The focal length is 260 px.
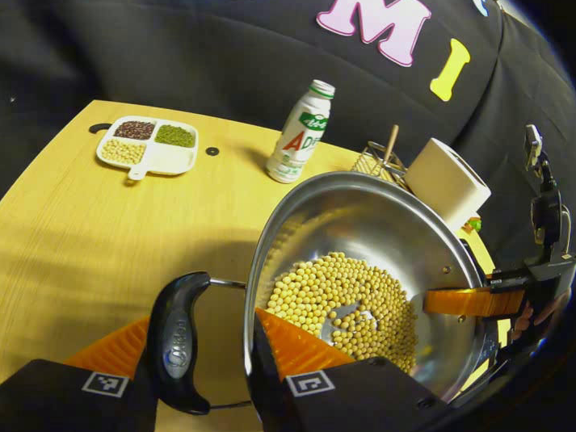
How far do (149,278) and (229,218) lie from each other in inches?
5.71

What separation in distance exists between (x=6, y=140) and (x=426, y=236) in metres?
0.88

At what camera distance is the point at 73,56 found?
1.002ft

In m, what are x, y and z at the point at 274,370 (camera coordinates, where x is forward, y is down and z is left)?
(0.084, 0.067, 0.000)

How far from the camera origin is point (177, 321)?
0.10 meters

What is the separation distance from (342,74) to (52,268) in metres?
0.78

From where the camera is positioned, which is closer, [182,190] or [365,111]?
[182,190]

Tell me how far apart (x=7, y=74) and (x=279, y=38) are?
0.68 m

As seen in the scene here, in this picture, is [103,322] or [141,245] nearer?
[103,322]

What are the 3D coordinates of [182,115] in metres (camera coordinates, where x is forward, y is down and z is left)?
(0.501, -0.258, 0.224)

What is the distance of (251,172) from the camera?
44.2 centimetres

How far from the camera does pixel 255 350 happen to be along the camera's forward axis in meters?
0.10

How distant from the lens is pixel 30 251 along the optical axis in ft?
0.54

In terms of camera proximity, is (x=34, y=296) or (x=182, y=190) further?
(x=182, y=190)

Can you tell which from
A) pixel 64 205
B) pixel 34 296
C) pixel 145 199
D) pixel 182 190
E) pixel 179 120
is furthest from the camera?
pixel 179 120

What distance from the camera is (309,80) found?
604 mm

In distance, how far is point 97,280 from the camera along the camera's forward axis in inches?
7.69

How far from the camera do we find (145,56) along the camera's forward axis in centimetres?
39.7

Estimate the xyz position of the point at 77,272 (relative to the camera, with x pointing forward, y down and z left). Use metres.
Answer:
(0.188, 0.072, 0.200)

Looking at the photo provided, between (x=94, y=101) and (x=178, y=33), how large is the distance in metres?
0.27

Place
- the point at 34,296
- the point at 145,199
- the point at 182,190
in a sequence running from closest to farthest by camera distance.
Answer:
the point at 34,296 < the point at 145,199 < the point at 182,190

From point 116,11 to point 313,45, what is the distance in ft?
1.57

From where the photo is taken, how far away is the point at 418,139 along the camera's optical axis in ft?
2.77
